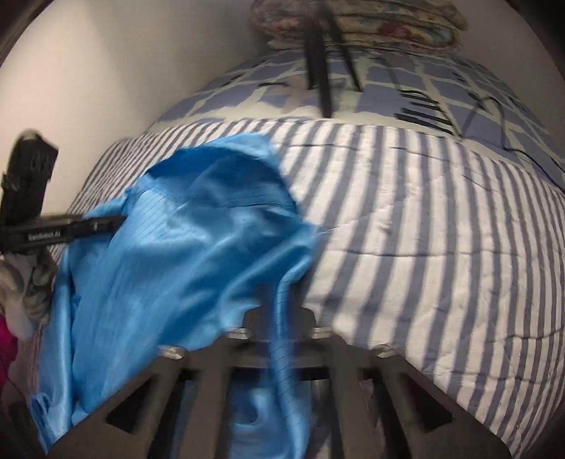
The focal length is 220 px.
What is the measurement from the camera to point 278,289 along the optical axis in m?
0.116

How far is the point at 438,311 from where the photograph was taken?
94 millimetres

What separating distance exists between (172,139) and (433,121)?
1.210 feet

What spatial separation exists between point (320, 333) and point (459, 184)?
16.6 cm

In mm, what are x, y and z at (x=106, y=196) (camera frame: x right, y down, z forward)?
(-264, -57, 254)

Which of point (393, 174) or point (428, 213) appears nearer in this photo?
point (428, 213)

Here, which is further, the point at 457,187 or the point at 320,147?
the point at 320,147

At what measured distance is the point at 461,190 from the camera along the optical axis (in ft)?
0.419

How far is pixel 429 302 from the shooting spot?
9.8 centimetres

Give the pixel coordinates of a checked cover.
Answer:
[441,92]

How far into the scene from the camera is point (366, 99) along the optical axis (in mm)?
253

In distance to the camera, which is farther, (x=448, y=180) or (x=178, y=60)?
(x=178, y=60)

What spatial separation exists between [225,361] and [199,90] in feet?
2.197

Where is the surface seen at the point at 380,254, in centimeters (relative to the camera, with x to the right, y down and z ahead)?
(6.3, 1.3, 12.2)

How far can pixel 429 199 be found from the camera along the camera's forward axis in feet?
0.432

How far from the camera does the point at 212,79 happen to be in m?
0.537

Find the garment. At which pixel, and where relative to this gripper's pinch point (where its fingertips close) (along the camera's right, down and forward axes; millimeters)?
(198, 226), offset (-51, -41, 0)

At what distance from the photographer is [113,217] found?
0.523 feet

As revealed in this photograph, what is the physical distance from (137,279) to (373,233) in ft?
0.523
